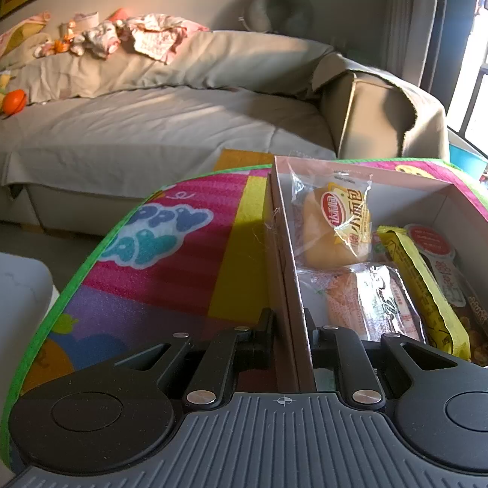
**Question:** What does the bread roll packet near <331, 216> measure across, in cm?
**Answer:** 5.8 centimeters

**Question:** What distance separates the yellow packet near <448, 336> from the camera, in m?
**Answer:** 0.145 meters

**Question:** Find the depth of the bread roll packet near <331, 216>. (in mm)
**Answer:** 198 millimeters

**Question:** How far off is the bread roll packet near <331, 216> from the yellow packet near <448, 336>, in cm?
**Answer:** 11.5 centimeters

